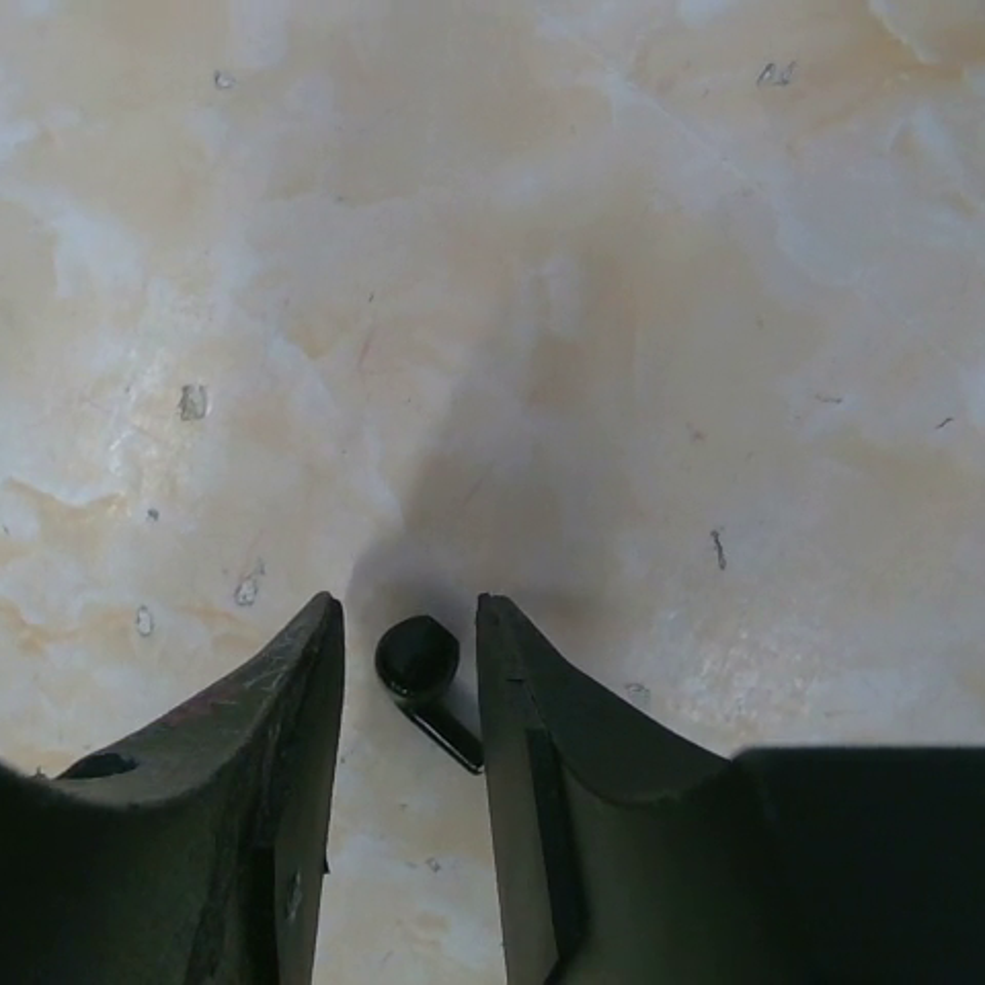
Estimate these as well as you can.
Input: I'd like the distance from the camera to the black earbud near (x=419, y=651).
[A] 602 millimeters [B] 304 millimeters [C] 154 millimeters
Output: C
